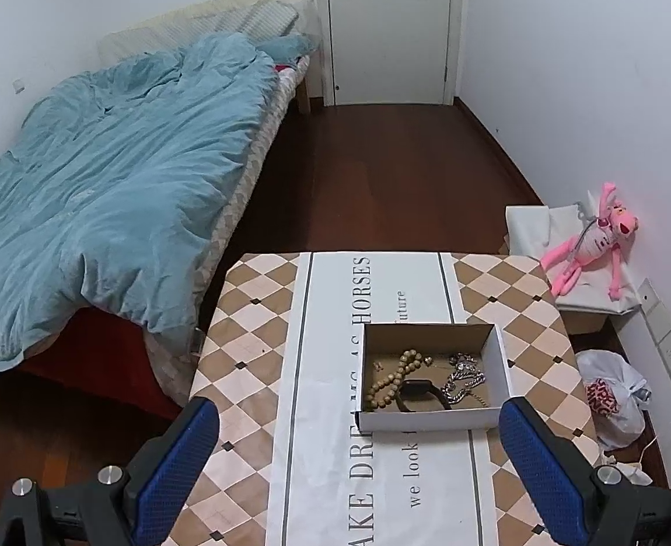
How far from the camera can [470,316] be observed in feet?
1.719

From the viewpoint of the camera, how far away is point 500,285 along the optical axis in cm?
56.4

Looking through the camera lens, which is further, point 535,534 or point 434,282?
point 434,282

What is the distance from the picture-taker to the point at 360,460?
38.7cm

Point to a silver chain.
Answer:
(462, 382)

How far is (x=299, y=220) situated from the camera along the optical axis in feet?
4.825

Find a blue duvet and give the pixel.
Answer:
(80, 204)

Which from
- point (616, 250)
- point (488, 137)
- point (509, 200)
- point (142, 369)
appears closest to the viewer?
point (142, 369)

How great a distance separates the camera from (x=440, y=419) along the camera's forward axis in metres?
0.369

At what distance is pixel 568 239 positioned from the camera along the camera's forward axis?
38.45 inches

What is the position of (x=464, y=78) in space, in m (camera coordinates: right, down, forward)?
(0.857, -1.354, 2.084)

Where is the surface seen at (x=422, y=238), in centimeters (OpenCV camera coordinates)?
(33.4, -13.6, 135.4)

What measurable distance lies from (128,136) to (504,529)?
1281mm

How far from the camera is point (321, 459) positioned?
1.283 feet

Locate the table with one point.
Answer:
(250, 333)

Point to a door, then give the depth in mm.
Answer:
(390, 0), 1806 mm

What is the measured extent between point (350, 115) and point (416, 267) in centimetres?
199.2

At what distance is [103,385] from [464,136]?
2.184 meters

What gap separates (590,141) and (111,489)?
1343mm

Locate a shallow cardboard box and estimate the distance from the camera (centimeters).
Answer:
(500,362), 39.2 centimeters

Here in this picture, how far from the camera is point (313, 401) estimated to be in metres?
0.447

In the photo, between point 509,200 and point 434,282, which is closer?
point 434,282

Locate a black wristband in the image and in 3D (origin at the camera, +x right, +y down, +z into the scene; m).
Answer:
(418, 390), at (0.104, 0.148, 0.426)
